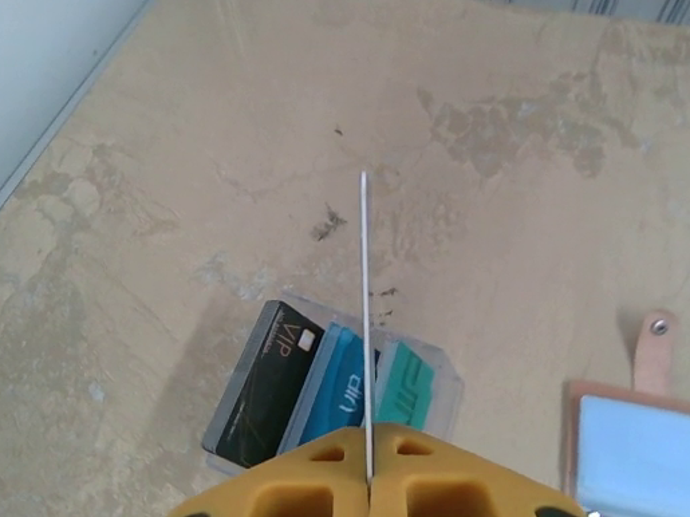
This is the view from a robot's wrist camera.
sensor-to-surface at <430, 12> distance:
54.2 cm
depth reading for the surface at <310, 271>:
38.9 cm
camera depth of the surface at <382, 184>:
42.8 cm
the surface at <260, 355> observed depth:
28.2 cm
the surface at <308, 334> z distance from camera:
30.5 cm
extra depth of the surface at <215, 379> over the surface at <377, 439>:
27.0 cm
